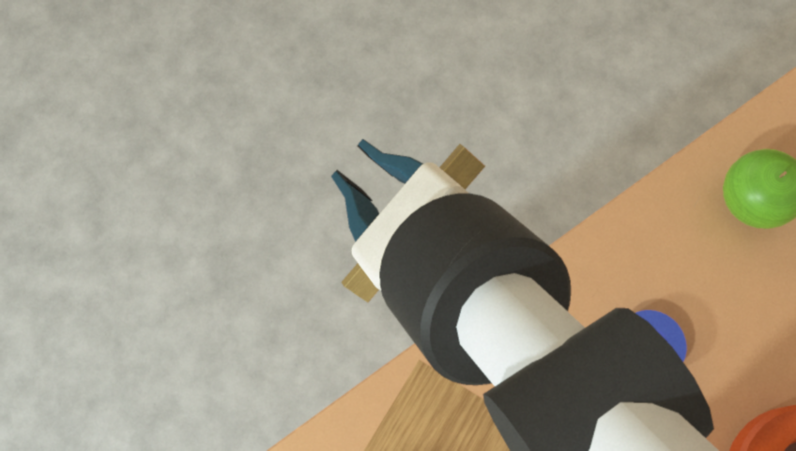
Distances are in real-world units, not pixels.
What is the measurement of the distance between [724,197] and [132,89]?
4.505 ft

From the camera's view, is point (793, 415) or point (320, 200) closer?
point (793, 415)

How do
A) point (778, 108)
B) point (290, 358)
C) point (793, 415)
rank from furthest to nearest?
point (290, 358), point (778, 108), point (793, 415)

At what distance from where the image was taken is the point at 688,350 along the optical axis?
0.792m

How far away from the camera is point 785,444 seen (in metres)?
0.733

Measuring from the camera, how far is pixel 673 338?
77.6 centimetres

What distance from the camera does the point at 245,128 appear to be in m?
1.792

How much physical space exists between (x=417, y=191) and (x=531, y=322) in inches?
4.45

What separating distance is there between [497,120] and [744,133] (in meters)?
0.952

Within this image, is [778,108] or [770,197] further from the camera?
[778,108]

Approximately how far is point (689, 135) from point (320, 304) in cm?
84.4

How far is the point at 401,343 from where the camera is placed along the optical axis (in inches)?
65.20

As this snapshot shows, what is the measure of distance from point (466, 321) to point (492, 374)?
2.7 centimetres

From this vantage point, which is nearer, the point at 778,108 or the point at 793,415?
the point at 793,415

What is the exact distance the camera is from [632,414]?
27.0cm

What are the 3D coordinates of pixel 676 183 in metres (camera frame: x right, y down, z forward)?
(0.277, -0.042, 0.839)

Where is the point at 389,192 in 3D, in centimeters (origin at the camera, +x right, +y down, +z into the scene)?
(-1.8, -6.9, 174.5)

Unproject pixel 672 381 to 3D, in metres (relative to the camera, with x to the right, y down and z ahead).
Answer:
(0.090, 0.051, 0.277)

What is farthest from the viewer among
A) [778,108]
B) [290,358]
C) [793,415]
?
[290,358]

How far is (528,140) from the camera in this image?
5.810ft

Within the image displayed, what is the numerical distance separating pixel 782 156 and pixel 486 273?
1.779 feet

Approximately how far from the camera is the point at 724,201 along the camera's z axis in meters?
0.832

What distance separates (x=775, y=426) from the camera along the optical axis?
2.418 ft
